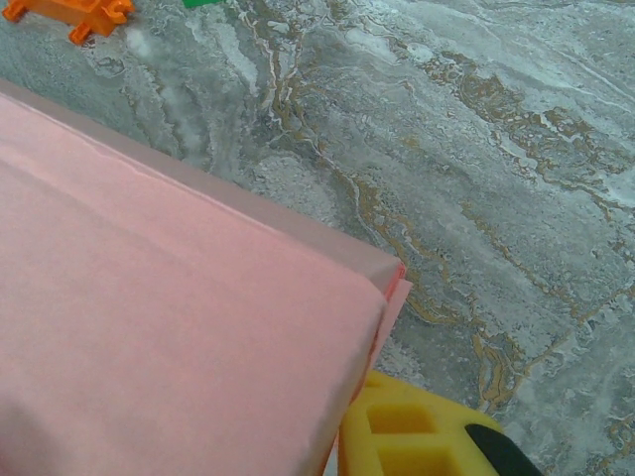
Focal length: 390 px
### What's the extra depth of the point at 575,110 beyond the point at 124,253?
12.6 centimeters

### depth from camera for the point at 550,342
16.8 centimeters

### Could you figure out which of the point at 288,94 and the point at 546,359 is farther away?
the point at 288,94

